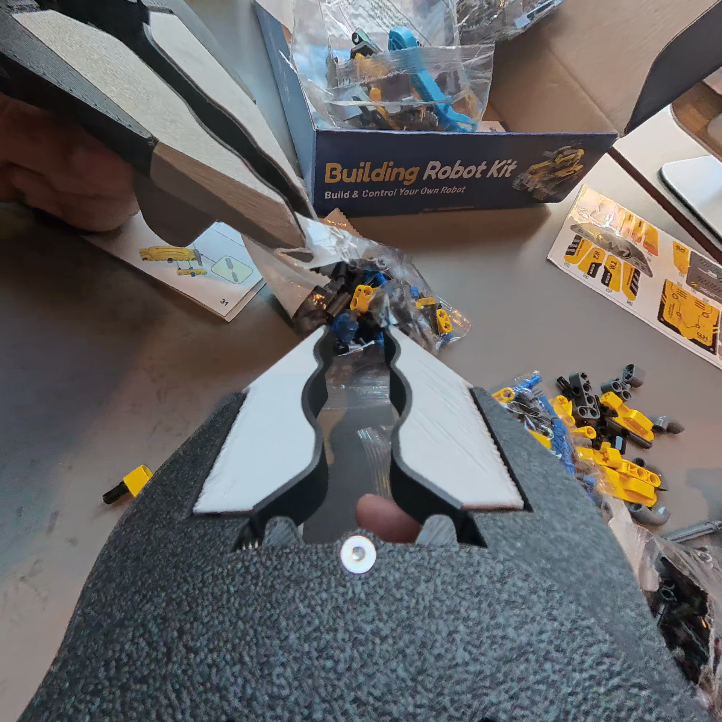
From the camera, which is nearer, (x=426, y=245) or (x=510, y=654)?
(x=510, y=654)

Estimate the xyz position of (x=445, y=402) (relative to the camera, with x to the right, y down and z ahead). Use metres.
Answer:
(0.026, 0.012, 0.091)

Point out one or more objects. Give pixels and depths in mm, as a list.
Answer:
- instruction booklet (195, 269): 182 mm

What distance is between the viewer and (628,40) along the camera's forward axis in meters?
0.229

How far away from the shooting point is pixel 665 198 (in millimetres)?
317

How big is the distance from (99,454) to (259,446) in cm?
11.4

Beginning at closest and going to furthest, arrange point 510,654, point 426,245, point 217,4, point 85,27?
point 510,654 → point 85,27 → point 426,245 → point 217,4

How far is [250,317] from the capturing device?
0.586ft

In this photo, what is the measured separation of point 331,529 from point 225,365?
0.328 feet

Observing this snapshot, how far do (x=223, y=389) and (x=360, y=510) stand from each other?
9.6cm

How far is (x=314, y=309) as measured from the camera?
0.511 feet

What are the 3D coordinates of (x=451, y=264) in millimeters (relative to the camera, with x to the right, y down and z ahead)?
(67, -72, 225)

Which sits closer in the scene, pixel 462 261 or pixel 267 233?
pixel 267 233

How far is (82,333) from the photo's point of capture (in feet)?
0.516

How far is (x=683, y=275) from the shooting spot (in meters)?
0.271

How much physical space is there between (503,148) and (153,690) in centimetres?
27.5

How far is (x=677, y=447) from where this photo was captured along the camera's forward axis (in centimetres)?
19.8

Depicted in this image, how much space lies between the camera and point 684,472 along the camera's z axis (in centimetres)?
19.1
